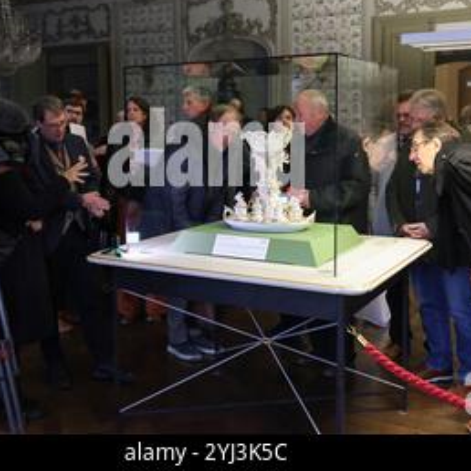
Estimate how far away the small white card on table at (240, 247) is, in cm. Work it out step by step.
Edge pixels: (213, 244), (268, 249)
Real size ≈ 25.3 cm
Size in pixels = √((268 − 213)² + (249 − 244)²) = 55 px
Focal length ≈ 670 px
Depth = focal length × real size ÷ size in pixels = 670 × 25.3 ÷ 55 = 308.2 cm
